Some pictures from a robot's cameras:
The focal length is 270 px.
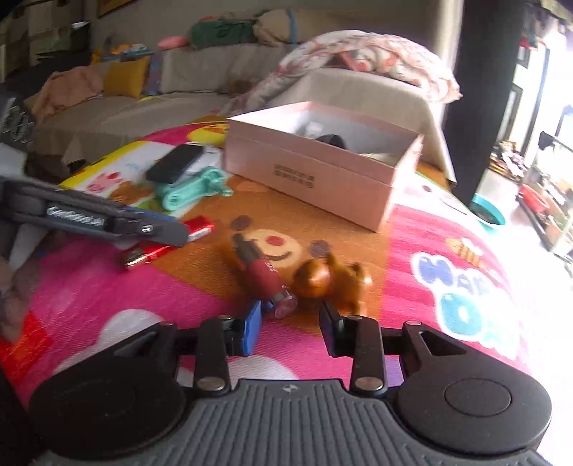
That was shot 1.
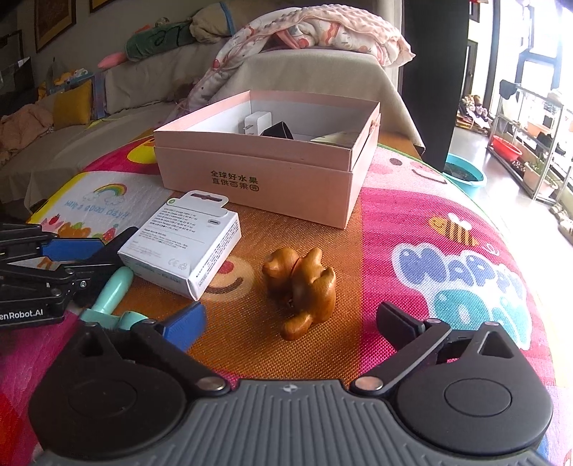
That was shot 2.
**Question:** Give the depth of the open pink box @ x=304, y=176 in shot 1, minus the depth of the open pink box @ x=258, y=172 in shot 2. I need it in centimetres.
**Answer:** 5.4

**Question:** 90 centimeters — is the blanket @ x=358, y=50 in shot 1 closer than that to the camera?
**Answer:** yes

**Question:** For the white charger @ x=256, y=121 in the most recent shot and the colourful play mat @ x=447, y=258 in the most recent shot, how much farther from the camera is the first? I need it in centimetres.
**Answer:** 15.9

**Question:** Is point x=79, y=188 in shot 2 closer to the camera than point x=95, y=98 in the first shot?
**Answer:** yes

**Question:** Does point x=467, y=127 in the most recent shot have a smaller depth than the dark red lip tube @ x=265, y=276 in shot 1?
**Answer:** no

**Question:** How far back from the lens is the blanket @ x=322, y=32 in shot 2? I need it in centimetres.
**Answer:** 37.9

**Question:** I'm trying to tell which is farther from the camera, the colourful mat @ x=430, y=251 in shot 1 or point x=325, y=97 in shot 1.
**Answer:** point x=325, y=97 in shot 1

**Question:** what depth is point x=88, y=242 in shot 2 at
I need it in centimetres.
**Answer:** 17.9

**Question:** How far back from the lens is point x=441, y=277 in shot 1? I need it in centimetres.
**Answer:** 20.7

